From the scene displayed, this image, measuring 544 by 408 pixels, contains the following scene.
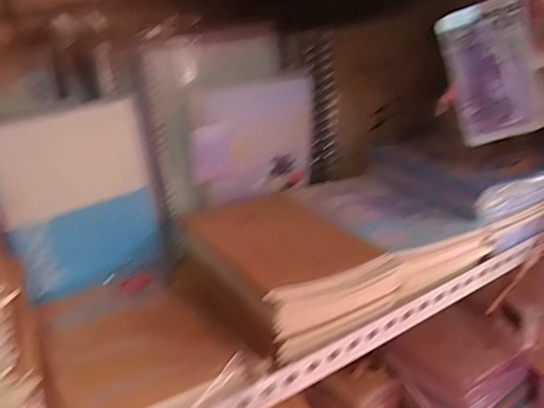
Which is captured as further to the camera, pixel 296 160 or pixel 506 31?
pixel 296 160

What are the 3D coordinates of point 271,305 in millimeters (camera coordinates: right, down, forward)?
(-1, 90, 478)

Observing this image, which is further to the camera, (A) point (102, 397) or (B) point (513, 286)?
(B) point (513, 286)

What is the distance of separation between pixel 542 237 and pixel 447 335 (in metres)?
0.265

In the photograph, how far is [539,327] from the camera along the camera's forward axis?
0.681 m

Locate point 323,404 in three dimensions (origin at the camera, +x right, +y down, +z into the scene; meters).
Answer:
(0.085, 0.331, 0.898)

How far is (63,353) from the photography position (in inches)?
18.32

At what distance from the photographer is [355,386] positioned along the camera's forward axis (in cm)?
83.8

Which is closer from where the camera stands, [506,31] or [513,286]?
[506,31]

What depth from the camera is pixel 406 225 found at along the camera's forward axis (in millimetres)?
641

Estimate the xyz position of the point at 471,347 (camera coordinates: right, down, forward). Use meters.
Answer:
(0.311, 0.225, 0.868)

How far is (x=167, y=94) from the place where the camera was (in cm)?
61.2

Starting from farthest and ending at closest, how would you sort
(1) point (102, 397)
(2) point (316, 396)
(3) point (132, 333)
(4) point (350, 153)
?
(2) point (316, 396)
(4) point (350, 153)
(3) point (132, 333)
(1) point (102, 397)

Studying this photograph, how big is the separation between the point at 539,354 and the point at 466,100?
342 millimetres

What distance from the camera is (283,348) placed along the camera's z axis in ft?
1.594

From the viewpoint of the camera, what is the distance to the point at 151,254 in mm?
631

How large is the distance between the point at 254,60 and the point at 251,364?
16.27 inches

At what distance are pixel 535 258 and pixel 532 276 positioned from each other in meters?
0.042

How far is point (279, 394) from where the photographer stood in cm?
46.6

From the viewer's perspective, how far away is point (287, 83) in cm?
70.9

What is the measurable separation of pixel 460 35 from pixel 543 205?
26.8cm

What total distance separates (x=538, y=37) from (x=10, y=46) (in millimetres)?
557

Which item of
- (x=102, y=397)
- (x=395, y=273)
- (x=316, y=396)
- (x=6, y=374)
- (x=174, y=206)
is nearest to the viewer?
(x=6, y=374)
